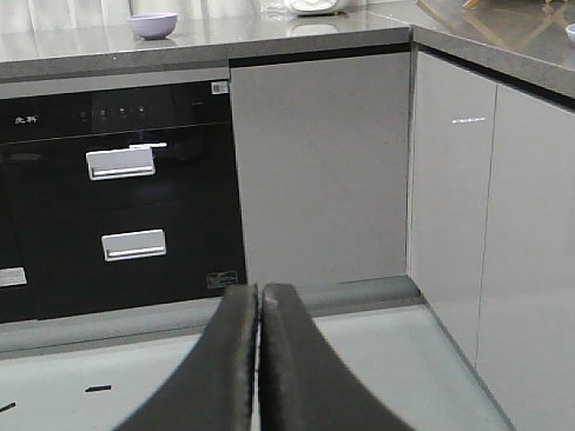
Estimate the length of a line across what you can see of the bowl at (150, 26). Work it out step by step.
Physical size ≈ 11.3 cm
Endpoints: (130, 26), (174, 26)
Apparent size = 174 − 130 = 44 px
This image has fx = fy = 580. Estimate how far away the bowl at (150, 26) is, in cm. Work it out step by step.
Depth = focal length × physical size ÷ apparent size = 580 × 11.3 ÷ 44 = 149.0 cm
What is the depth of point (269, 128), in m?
1.493
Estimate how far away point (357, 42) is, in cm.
142.5
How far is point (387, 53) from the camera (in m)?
1.448
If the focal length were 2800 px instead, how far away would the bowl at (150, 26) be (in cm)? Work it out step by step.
Depth = focal length × physical size ÷ apparent size = 2800 × 11.3 ÷ 44 = 719.1 cm
